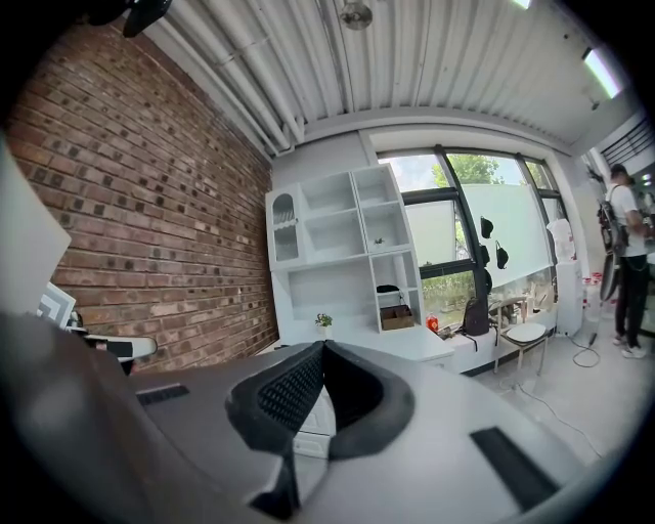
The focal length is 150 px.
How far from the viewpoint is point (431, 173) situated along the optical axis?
4.926 ft

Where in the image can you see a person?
(625, 267)

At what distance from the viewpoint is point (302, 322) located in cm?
123.0

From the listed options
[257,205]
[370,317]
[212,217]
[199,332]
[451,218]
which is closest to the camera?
[199,332]

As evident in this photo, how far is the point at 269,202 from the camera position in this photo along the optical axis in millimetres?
1113

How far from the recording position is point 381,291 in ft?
3.04

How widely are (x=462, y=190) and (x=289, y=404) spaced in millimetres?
2176

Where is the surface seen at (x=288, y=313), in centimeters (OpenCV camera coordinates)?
(-31.5, 39.1, 118.2)

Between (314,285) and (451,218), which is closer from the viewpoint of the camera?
(314,285)

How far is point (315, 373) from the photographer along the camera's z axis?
0.09 metres

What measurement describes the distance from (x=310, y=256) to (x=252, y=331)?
0.65m

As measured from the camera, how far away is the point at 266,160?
141.0cm

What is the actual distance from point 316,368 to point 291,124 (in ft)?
5.20

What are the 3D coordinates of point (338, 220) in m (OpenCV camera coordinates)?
(0.080, -0.329, 1.122)

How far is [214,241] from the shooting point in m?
0.75

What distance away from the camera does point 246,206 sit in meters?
1.05

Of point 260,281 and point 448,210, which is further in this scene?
point 448,210

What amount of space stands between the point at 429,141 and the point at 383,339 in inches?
86.77
